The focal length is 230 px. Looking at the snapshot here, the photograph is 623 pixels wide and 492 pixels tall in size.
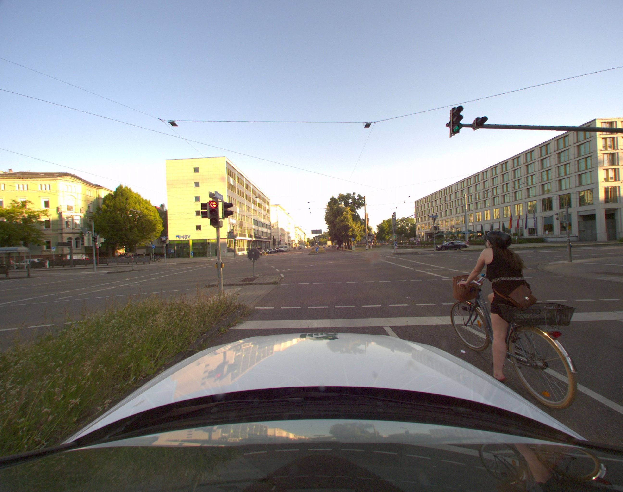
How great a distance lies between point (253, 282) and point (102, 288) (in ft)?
28.4

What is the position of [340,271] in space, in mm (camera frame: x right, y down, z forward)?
(1456, 1571, 13879)

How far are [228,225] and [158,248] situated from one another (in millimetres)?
31995

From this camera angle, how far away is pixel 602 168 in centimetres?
4372

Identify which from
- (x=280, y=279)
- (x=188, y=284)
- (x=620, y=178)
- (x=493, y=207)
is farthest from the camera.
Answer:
(x=493, y=207)

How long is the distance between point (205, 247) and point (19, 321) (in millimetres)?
45910

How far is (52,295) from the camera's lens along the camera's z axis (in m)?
10.6

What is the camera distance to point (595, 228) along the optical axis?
156 ft

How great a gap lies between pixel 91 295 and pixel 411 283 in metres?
13.4

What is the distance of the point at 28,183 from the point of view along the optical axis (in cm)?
4308

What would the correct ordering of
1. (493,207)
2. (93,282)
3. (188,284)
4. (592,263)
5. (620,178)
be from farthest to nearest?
(493,207) → (620,178) → (93,282) → (592,263) → (188,284)

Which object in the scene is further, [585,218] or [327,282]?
[585,218]

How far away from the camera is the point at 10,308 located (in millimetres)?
8362

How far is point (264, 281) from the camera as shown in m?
10.1

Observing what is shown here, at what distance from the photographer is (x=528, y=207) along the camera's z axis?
5890 cm

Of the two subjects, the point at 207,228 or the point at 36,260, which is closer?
the point at 36,260

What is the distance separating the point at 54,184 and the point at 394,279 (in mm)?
63829

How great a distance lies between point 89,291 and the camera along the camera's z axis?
1132 cm

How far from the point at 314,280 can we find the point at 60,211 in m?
58.9

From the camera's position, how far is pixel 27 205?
38976 millimetres

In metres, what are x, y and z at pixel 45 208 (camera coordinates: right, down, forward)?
(-52.23, -6.91, 45.04)

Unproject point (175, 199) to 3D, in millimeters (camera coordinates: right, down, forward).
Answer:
(-32240, -10219, 53670)

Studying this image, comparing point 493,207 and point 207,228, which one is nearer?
point 207,228
